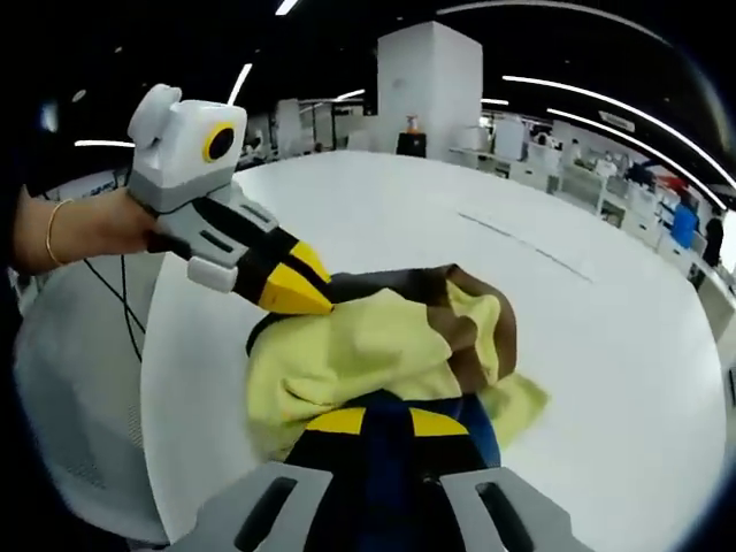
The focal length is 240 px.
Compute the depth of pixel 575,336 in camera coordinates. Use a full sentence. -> The camera is separated from pixel 575,336 by 20.0 cm.
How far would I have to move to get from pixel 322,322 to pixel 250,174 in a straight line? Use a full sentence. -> distance from pixel 322,322 to pixel 250,174 is roughly 141.0 cm
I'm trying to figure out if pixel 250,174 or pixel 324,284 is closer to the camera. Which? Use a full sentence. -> Weighing pixel 250,174 against pixel 324,284 for camera distance, the nearer is pixel 324,284.
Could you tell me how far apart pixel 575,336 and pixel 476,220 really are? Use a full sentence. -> The distance separating pixel 575,336 and pixel 476,220 is roughly 30.3 cm.
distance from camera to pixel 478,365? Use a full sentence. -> The z-distance from the camera to pixel 478,365 is 12.9 cm.
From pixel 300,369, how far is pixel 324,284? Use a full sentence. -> Going straight from pixel 300,369 to pixel 324,284 covers 6.5 cm.
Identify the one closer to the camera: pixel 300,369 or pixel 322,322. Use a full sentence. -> From the camera's viewpoint, the closer of pixel 300,369 and pixel 322,322 is pixel 300,369.
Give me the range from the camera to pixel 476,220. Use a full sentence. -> The camera sees pixel 476,220 at a depth of 43.4 cm.
